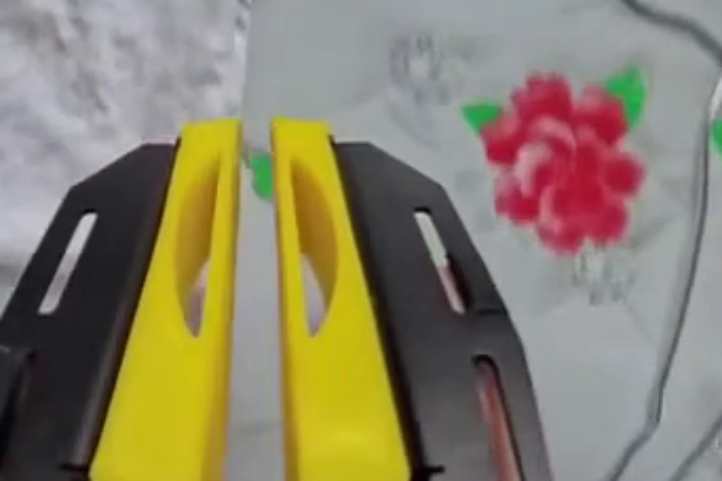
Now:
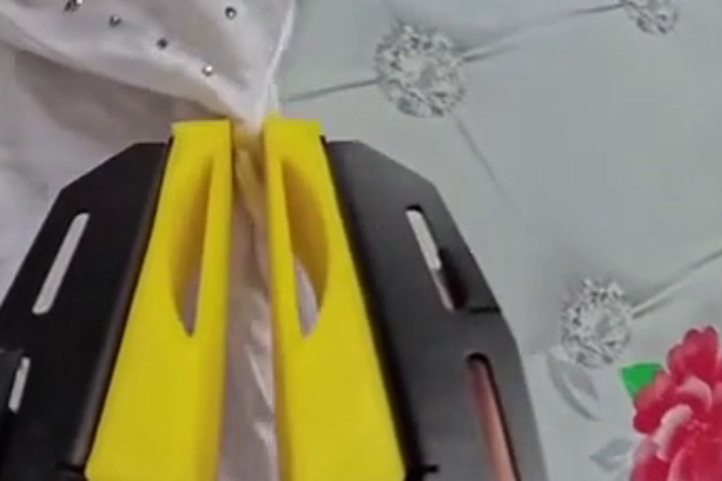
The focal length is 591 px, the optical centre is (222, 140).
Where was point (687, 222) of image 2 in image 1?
out of view
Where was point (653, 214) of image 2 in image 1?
out of view
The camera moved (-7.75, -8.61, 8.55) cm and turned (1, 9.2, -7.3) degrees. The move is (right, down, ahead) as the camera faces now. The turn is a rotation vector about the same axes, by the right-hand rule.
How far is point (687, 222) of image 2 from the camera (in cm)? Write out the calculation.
Match in image 1: out of view, so can't triangulate
Depth by eye ≈ 19.7 cm
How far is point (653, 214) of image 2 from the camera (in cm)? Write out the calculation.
Match in image 1: out of view, so can't triangulate
Depth by eye ≈ 19.7 cm
